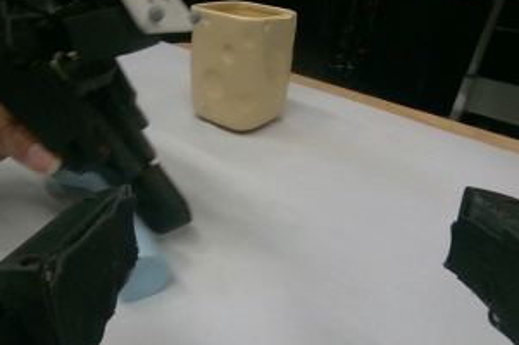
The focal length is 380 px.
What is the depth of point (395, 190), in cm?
31.3
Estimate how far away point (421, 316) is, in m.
0.206
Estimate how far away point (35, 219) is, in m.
0.250
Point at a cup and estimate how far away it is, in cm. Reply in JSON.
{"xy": [243, 33], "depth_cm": 32.4}
